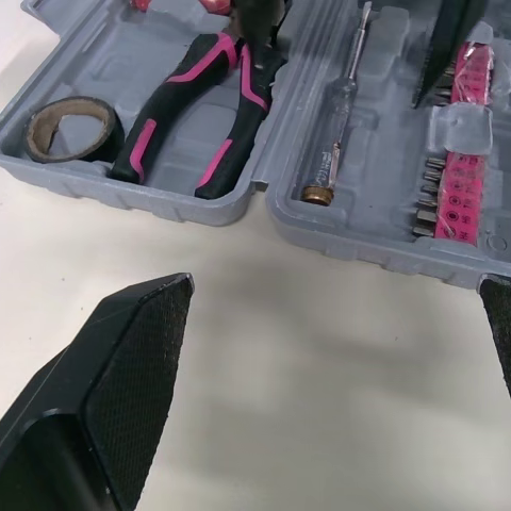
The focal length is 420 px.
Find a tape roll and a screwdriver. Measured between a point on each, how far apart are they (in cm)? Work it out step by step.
Tape roll: at (43, 127), depth ≈ 19.6 cm
Screwdriver: at (319, 191), depth ≈ 17.6 cm
Offset in the image plane ≈ 13.4 cm
Depth offset = 19.6 - 17.6 = 2.0 cm
Distance = √(offset in the image plane² + depth offset²) = √(13.4² + 2.0²) = 13.5 cm
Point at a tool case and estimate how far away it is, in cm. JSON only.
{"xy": [118, 50], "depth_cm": 22.7}
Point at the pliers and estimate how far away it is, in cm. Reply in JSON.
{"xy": [213, 55], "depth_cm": 21.0}
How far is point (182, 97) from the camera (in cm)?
20.1
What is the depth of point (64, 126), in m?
0.197
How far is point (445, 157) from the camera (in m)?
0.187
